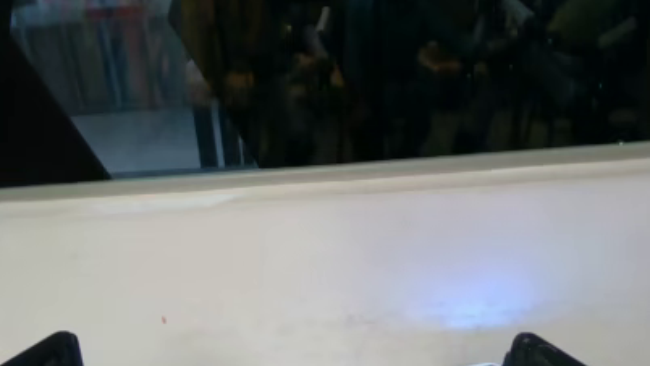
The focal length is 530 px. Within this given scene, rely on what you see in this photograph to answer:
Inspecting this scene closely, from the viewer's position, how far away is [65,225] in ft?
2.308

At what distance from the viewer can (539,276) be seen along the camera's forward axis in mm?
775

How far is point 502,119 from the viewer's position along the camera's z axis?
28.67 inches

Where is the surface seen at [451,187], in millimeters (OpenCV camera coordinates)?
(167, 5, 712)

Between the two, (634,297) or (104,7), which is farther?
(634,297)

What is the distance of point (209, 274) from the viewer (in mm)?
743

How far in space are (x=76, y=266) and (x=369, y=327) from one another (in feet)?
1.429

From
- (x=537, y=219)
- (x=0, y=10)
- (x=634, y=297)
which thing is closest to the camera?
(x=0, y=10)

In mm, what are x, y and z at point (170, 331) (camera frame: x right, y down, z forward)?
(-234, 223, 779)

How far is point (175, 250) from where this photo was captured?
2.378 ft

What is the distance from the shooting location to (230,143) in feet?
2.339

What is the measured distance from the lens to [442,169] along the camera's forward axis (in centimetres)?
71.7

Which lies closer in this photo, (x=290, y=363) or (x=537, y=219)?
(x=537, y=219)

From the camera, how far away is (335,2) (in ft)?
2.134

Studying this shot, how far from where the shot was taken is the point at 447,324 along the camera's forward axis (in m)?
0.797

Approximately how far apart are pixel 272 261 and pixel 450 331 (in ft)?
0.952

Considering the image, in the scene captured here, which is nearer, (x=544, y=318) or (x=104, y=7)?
(x=104, y=7)

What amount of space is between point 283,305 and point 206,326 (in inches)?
4.84

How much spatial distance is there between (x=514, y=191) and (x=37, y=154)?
65.5 centimetres

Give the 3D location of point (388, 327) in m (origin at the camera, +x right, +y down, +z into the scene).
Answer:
(0.093, 0.215, 0.792)

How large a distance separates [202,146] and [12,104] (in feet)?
0.854

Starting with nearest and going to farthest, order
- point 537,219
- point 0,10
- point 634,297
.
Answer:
point 0,10 < point 537,219 < point 634,297

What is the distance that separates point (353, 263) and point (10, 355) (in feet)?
1.816
